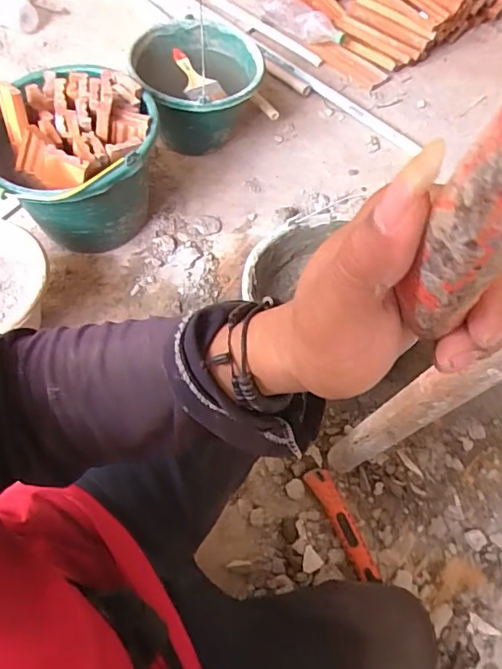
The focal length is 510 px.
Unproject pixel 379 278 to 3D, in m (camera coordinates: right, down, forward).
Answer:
(0.037, -0.016, 0.146)

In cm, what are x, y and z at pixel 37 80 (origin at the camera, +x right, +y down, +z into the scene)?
(-37.3, -44.4, 85.3)

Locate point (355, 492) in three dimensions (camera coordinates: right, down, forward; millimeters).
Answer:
(159, 242, 792)

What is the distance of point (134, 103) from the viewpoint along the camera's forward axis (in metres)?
0.824

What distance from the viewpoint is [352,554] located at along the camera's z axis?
71.7 centimetres

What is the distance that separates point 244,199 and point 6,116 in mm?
460

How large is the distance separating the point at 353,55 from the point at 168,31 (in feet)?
1.616

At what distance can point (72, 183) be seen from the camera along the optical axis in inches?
30.19

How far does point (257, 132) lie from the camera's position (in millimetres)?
1127

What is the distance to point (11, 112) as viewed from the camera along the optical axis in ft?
2.540

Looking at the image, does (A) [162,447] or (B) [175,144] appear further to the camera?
(B) [175,144]

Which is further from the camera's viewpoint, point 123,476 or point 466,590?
point 466,590

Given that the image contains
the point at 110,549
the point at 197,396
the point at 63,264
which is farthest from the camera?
the point at 63,264

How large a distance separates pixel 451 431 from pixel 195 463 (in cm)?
48.3

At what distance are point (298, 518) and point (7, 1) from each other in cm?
135.9

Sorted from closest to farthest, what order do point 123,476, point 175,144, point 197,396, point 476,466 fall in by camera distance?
point 197,396 → point 123,476 → point 476,466 → point 175,144

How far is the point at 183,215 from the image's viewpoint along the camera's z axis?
1.011 meters

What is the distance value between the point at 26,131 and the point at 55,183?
0.087 metres

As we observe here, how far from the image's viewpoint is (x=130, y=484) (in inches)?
19.44

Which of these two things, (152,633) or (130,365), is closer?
(130,365)

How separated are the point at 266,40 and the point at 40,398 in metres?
1.248

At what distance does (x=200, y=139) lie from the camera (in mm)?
1022

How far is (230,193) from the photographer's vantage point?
3.440 feet
